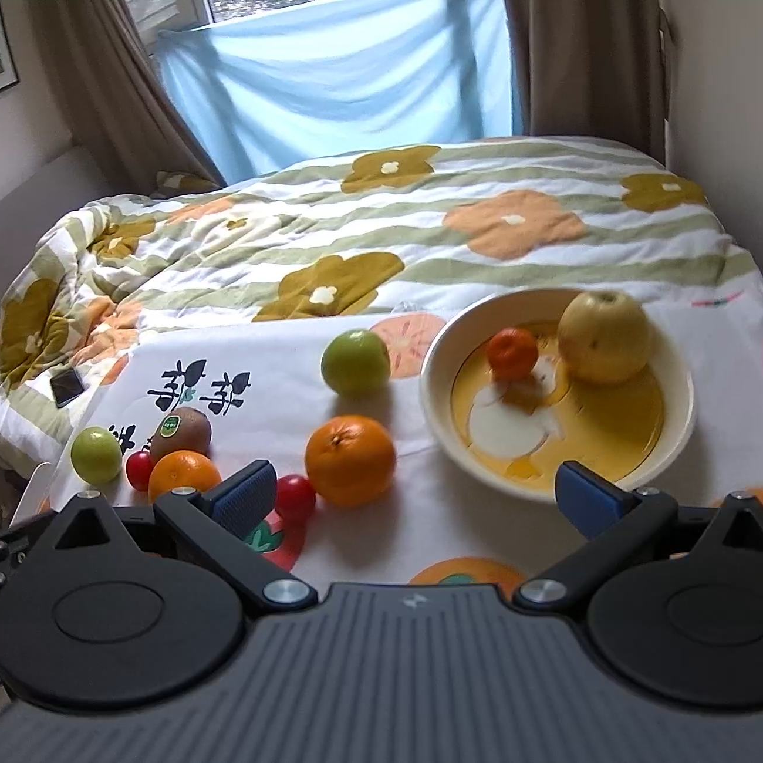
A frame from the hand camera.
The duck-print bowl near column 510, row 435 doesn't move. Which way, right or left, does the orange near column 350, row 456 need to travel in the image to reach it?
right

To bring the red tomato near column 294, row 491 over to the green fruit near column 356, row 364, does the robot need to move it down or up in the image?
up

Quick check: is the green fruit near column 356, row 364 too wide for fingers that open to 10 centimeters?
no

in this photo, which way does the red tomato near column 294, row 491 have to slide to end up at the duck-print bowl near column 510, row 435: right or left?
right

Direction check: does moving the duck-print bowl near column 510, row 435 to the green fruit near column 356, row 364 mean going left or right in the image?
left

